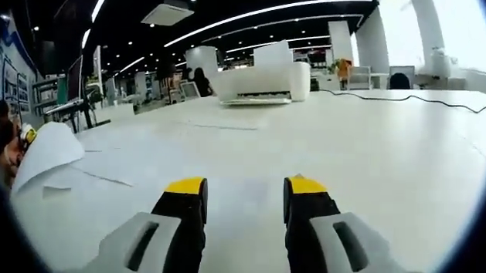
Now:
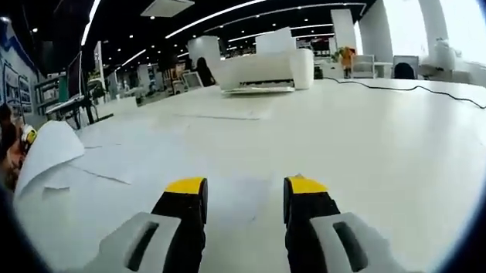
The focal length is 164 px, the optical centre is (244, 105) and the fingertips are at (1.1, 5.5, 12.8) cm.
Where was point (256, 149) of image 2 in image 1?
[253, 156]
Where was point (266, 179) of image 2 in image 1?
[265, 181]
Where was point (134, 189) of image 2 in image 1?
[135, 191]
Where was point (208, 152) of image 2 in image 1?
[207, 158]
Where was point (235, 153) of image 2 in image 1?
[233, 159]
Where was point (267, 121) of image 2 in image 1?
[265, 130]
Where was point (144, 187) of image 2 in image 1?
[145, 189]
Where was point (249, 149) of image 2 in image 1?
[247, 156]
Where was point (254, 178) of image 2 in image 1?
[252, 182]
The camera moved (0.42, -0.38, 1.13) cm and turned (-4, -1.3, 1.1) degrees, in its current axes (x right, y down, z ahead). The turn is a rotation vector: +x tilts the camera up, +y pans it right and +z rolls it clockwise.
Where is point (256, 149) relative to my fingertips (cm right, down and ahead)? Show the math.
Same point in image 1: (253, 156)
Lens distortion: small
Corrected for the turn = (253, 156) rotated by (4, 1.3, -1.1) degrees = (257, 144)
Parallax in y = 144 - 149 = -5 px, too small to triangulate
Depth by eye ≈ 21.2 cm
Right of the camera = (x - centre x) × depth / focal length = (256 - 244) × 21.2 / 164 = 1.6 cm
Down from the camera = (y - centre y) × depth / focal length = (149 - 105) × 21.2 / 164 = 5.7 cm
Offset = (right, down, depth) - fingertips = (1.6, 5.7, 21.2) - (1.1, 5.5, 12.8) = (0.5, 0.2, 8.4) cm
Would the fingertips close on that exact spot? no
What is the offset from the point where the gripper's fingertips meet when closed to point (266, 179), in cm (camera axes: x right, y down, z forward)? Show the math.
Same point in image 1: (265, 181)
Lens distortion: too large to triangulate
Depth by eye ≈ 14.9 cm
Right of the camera ≈ 2.2 cm
Down from the camera ≈ 7.3 cm
Offset = (right, down, depth) - fingertips = (2.2, 7.3, 14.9) - (1.1, 5.5, 12.8) = (1.1, 1.8, 2.1) cm
Would the fingertips close on that exact spot? no
